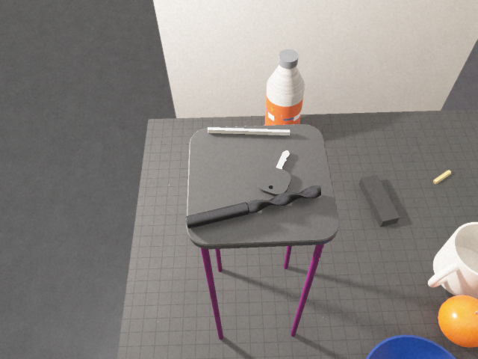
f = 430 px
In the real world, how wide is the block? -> 0.034 metres
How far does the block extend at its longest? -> 0.090 metres
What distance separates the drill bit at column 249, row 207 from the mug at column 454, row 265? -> 0.384 metres
